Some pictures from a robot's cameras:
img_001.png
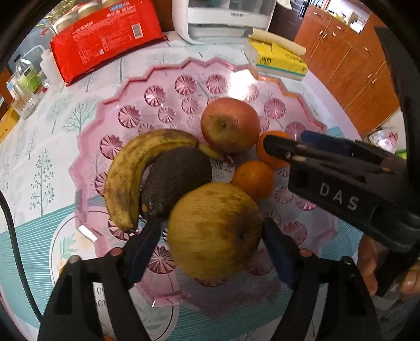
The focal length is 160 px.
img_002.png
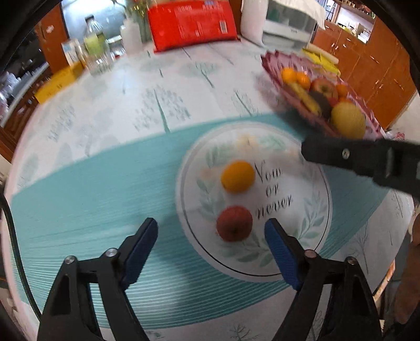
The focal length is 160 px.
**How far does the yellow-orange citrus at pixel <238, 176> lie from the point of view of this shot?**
6.1 inches.

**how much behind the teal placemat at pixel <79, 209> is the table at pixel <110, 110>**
3.0 inches.

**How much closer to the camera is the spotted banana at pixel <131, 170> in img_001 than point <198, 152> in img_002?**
2.8 inches.

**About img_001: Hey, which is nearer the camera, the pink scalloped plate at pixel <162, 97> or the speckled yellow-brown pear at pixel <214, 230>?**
The speckled yellow-brown pear.

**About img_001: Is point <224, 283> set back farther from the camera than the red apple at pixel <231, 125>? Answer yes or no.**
No.

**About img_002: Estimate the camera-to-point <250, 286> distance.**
5.2 inches.

